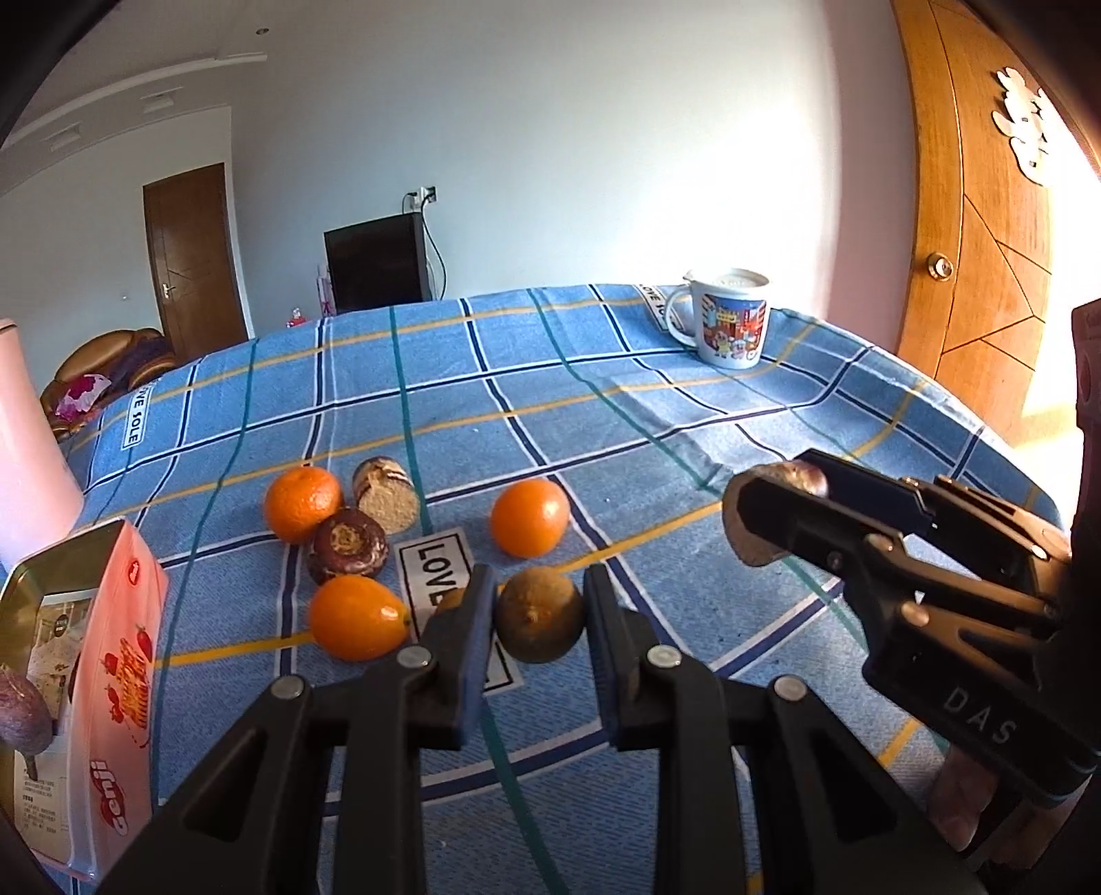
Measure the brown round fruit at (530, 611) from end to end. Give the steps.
True size ≈ 2.4 cm
Opposite edges: (501, 594), (577, 638)
Apparent size = √((577 − 501)² + (638 − 594)²) = 88 px
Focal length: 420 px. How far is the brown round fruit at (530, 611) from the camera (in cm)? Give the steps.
Depth = focal length × true size ÷ apparent size = 420 × 2.4 ÷ 88 = 11.5 cm
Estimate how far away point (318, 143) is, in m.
1.654
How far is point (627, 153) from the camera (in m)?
0.960
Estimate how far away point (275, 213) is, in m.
2.250
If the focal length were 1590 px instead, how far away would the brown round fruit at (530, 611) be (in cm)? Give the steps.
Depth = focal length × true size ÷ apparent size = 1590 × 2.4 ÷ 88 = 43.4 cm
